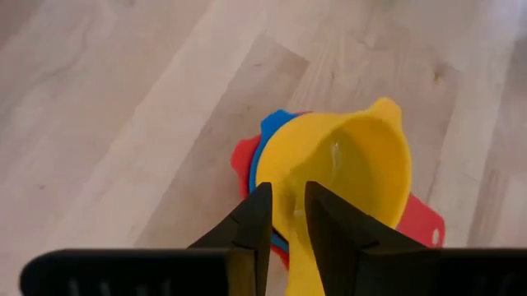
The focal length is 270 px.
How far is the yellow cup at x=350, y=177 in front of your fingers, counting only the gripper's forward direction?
approx. 4.0 centimetres
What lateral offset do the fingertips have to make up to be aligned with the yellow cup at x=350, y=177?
3.8 centimetres to the right
